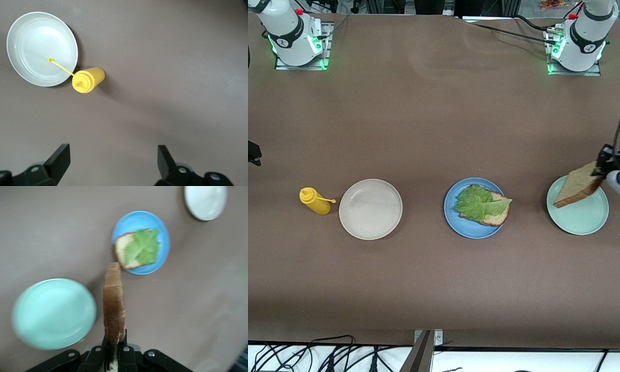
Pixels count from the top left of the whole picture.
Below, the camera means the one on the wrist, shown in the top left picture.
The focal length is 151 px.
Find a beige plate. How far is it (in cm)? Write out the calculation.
Position in the image: (40, 48)
Edge pixels: (10, 28), (73, 70)
Apparent span = sqrt((73 - 10)^2 + (70 - 28)^2) = 76 px
True span: about 19.8 cm
Distance from the camera = focal length * true span / apparent span = 151 * 19.8 / 76 = 39.3 cm
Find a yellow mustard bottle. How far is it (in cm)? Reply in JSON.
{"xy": [88, 79], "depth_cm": 30.5}
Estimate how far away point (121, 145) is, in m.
0.497
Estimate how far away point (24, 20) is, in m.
0.398
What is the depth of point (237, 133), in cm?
47.5
